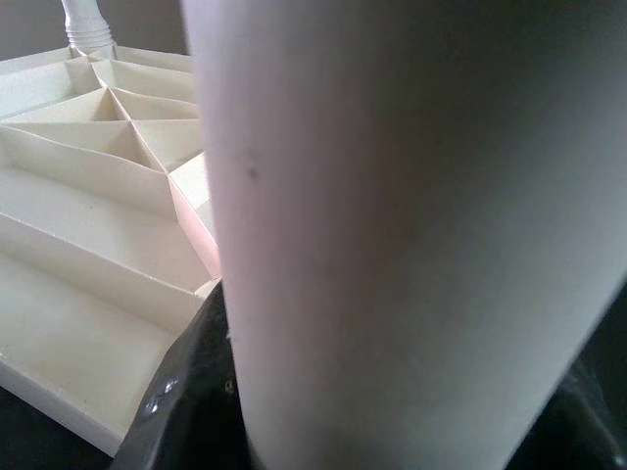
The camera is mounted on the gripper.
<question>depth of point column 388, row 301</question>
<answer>52mm</answer>
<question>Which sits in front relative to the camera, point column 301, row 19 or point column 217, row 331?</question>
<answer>point column 301, row 19</answer>
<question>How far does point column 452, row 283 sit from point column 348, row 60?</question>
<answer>29mm</answer>
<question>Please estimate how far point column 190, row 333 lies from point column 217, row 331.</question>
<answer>7mm</answer>
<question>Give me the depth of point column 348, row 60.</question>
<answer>43mm</answer>
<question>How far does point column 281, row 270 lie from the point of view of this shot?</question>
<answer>55mm</answer>
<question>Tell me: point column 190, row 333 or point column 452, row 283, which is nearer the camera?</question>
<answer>point column 452, row 283</answer>
